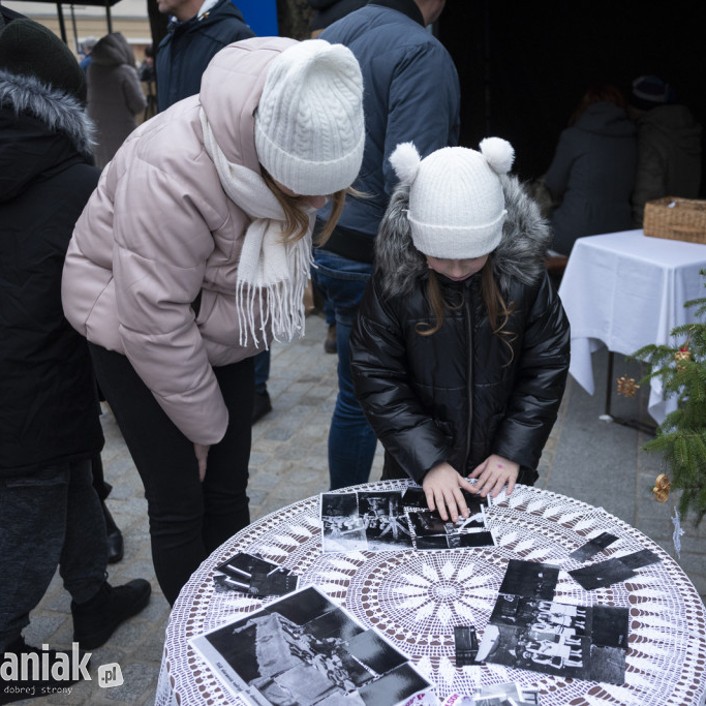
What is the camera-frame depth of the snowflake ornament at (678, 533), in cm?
222.9
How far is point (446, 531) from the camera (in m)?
1.737
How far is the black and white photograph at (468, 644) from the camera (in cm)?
135.6
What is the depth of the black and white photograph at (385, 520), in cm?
176.6
